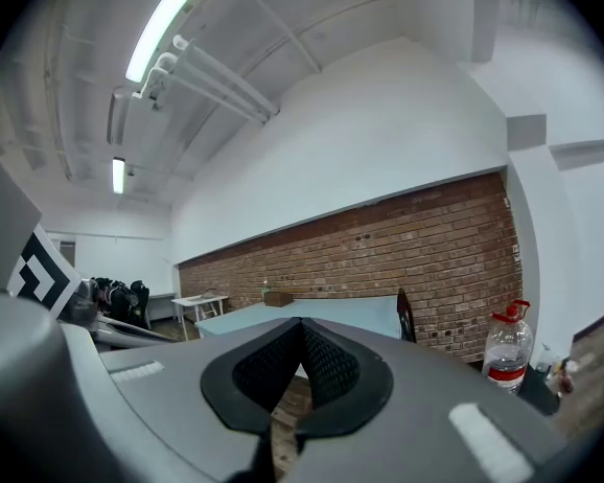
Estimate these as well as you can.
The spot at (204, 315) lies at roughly 1.74 metres from the camera.
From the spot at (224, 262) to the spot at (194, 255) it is 0.86 metres.
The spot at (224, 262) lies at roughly 2.14 metres from the camera.
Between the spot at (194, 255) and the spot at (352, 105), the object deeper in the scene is the spot at (194, 255).
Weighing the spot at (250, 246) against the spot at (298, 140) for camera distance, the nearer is the spot at (298, 140).
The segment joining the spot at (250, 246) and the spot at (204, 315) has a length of 1.12 metres.
